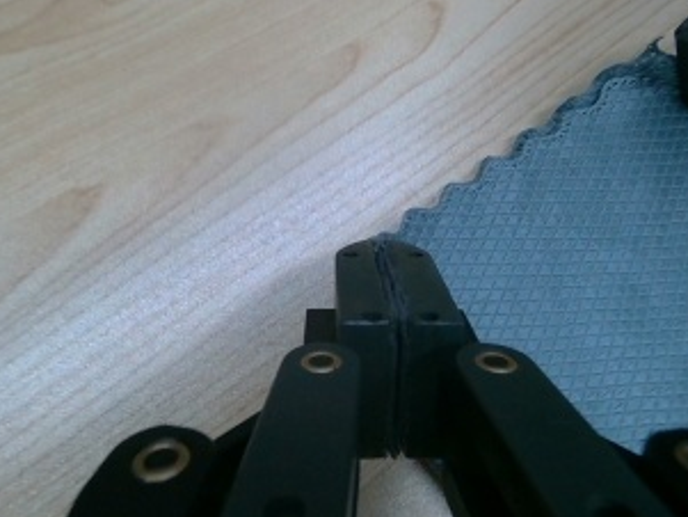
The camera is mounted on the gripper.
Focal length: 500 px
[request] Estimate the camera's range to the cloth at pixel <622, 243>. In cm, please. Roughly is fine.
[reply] The camera is 12 cm from the cloth at pixel <622, 243>.
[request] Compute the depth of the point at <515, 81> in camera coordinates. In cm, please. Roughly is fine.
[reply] About 15 cm.
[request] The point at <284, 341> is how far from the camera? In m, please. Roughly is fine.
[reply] Roughly 0.11 m.
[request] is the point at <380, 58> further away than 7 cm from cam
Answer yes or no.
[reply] yes
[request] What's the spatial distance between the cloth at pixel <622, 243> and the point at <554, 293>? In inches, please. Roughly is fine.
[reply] Approximately 1 in.
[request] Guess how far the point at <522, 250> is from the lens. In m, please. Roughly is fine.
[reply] Estimated at 0.11 m.
